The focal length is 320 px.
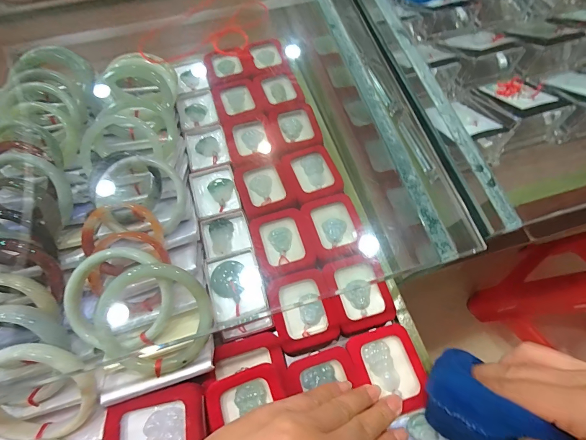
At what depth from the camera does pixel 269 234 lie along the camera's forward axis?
1.027ft

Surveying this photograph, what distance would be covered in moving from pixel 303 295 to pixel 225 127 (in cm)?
21.7

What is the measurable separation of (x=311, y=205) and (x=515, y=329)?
3.085 feet

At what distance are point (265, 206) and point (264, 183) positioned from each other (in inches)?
1.14

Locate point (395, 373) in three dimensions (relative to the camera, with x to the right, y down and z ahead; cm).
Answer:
(8.4, 12.6, 26.4)

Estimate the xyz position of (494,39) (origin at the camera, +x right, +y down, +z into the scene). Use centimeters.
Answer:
(22.9, -20.6, 36.4)

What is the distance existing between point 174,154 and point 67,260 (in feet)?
0.455

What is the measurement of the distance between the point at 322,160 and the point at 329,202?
55 millimetres

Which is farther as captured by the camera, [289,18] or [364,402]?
[289,18]

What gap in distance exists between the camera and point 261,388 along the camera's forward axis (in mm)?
233

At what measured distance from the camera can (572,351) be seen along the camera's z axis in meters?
1.061

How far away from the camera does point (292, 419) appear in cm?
19.0

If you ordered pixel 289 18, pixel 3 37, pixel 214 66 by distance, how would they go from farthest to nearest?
pixel 3 37, pixel 289 18, pixel 214 66

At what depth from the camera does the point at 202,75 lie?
422mm

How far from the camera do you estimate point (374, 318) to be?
28.0cm

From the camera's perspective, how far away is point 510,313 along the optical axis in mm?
926

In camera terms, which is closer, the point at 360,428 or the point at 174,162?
the point at 360,428

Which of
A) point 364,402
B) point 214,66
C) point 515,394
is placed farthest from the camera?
point 214,66

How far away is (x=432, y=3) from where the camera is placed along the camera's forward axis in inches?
15.95

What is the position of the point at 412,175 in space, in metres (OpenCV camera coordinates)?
(0.090, -0.033, 0.240)

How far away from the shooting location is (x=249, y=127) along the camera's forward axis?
1.205 ft

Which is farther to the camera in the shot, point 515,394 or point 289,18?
point 289,18

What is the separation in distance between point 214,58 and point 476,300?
1051mm
